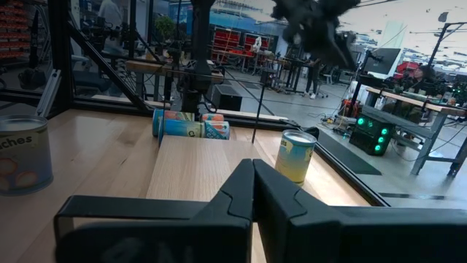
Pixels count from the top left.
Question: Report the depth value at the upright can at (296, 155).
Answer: About 45.8 cm

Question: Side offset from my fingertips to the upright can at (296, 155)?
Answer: Right by 11.2 cm

